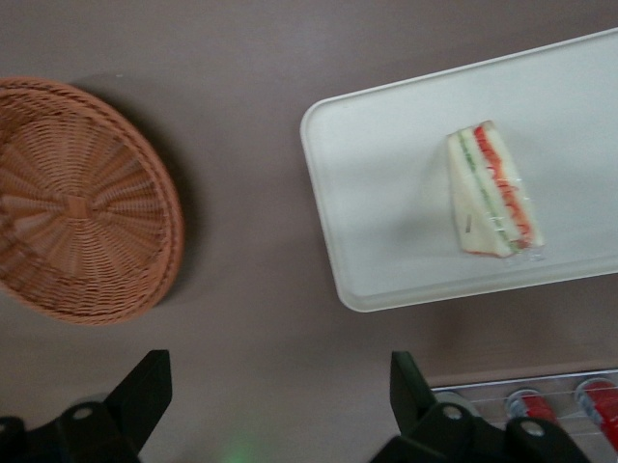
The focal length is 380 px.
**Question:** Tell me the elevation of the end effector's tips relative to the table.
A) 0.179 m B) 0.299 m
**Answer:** B

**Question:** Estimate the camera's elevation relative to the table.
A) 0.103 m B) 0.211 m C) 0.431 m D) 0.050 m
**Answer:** C

